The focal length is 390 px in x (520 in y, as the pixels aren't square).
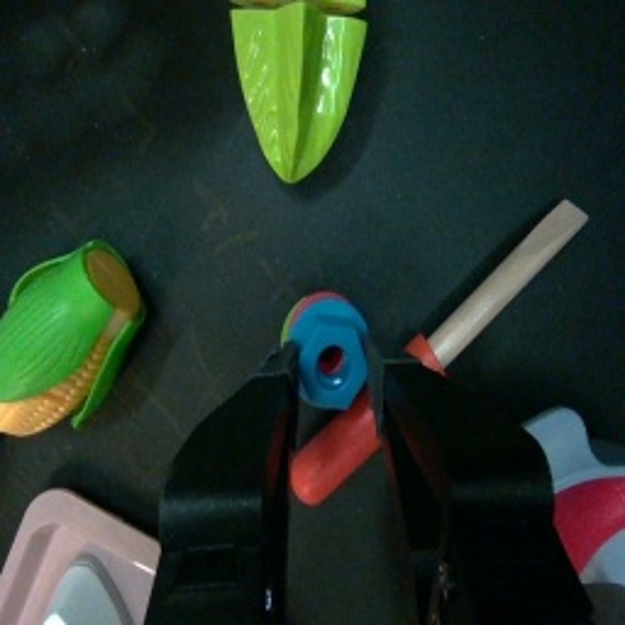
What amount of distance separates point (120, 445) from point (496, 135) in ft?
0.64

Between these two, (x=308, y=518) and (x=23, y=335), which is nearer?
(x=23, y=335)

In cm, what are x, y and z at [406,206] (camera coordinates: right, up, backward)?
(3.9, 3.3, -16.3)

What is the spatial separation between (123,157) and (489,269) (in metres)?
0.16

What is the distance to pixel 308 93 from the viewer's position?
13.0 cm

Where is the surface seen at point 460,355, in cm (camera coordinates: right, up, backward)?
(6.3, -1.5, -16.7)

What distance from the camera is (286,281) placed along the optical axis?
168 mm

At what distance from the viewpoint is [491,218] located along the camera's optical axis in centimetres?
16.1

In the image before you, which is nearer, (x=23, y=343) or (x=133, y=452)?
(x=23, y=343)

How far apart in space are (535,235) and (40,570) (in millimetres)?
257

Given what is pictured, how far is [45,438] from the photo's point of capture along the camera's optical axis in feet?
0.59

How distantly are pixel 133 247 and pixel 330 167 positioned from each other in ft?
0.30

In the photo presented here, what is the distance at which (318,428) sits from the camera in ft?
0.57

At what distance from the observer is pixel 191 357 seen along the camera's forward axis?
17.3 centimetres

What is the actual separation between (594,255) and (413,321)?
0.08 metres

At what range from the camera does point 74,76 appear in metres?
0.17

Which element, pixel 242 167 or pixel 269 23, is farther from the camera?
pixel 242 167

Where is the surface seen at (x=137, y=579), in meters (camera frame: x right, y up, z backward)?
(-0.085, -0.097, -0.183)

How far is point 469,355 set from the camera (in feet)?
0.55

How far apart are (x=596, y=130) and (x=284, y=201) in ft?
0.43

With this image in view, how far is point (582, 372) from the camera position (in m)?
0.17
